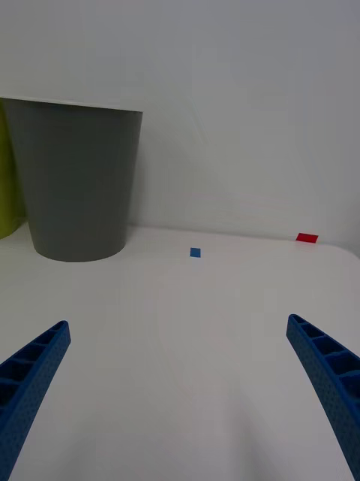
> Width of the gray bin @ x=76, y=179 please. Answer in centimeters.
Approximately 16.1 centimeters.
